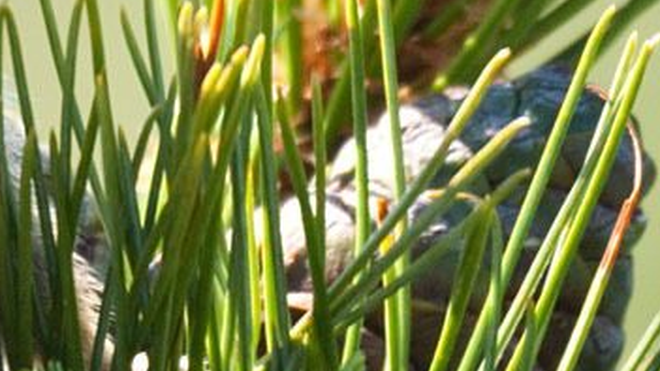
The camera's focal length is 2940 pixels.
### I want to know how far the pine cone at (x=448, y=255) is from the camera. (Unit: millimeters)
~226 mm

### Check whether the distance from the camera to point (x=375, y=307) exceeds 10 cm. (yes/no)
yes

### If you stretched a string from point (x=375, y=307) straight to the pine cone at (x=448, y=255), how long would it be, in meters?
~0.011 m

